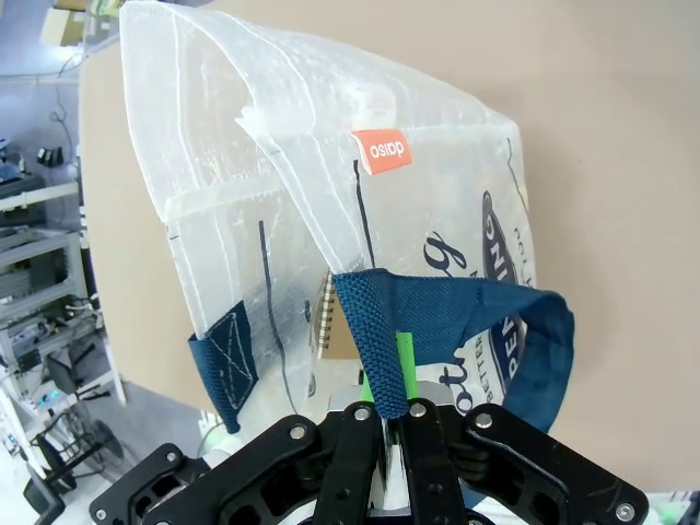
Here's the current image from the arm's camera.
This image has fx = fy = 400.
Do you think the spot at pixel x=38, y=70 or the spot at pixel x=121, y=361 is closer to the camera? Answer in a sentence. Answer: Depth-wise, of the spot at pixel x=38, y=70 and the spot at pixel x=121, y=361, the nearer is the spot at pixel x=121, y=361.
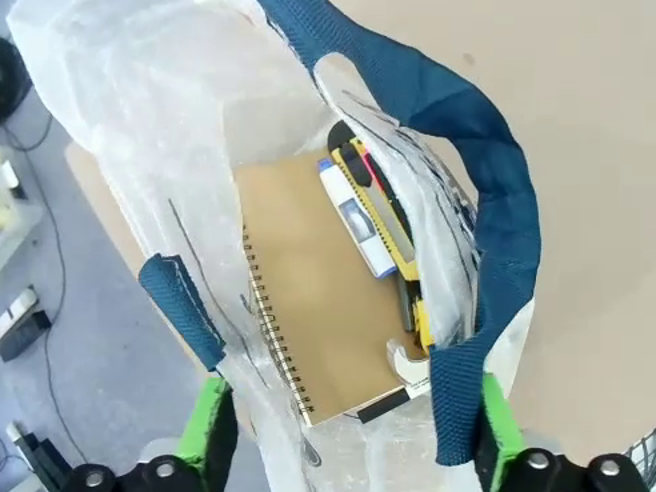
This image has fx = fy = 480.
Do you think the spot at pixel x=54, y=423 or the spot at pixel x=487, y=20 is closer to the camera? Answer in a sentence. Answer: Depth-wise, of the spot at pixel x=54, y=423 and the spot at pixel x=487, y=20, the nearer is the spot at pixel x=487, y=20.
